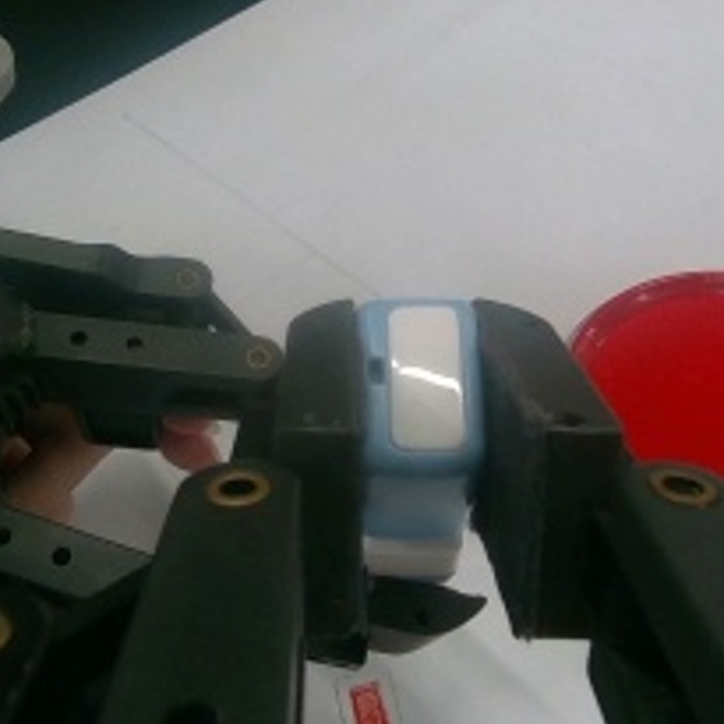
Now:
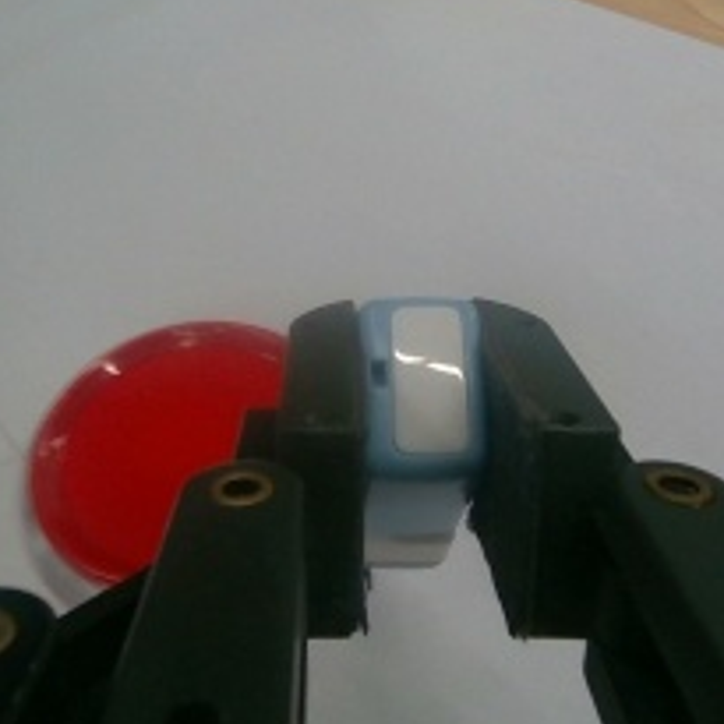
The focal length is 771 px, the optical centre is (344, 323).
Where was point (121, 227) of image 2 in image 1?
[537, 209]
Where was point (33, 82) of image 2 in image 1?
[398, 96]
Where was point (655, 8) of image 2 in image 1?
out of view
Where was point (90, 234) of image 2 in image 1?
[508, 218]
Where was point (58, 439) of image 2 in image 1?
hidden
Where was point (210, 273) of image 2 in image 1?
[644, 242]
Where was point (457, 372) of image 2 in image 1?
moved
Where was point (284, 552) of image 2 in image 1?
on the gripper
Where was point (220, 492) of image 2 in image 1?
on the gripper
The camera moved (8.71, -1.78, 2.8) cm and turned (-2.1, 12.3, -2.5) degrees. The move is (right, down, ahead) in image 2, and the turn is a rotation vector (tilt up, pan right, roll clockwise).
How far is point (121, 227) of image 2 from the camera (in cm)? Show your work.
Match in image 1: (537, 209)
Lens distortion: small
Without the rotation = (537, 209) rotated by (2.1, -12.3, 2.5) degrees = (373, 189)
Shift in x = 373 − 121 = 252 px
Pixels from centre = 373 − 344 = 29 px
Depth = (focal length × move right − pixels from centre × move ahead) ÷ shift = (771 × 8.71 − 29 × 2.8) ÷ 252 = (6715.41 − 81.2) ÷ 252 = 6634.21 ÷ 252 = 26.3 cm
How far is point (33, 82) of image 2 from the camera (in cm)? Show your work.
Match in image 1: (398, 96)
Lens distortion: small
Without the rotation = (398, 96) rotated by (2.1, -12.3, 2.5) degrees = (242, 62)
Shift in x = 242 − 33 = 209 px
Pixels from centre = 242 − 344 = -102 px
Depth = (focal length × move right − pixels from centre × move ahead) ÷ shift = (771 × 8.71 − (-102) × 2.8) ÷ 209 = (6715.41 − (-285.6)) ÷ 209 = 7001.01 ÷ 209 = 33.5 cm
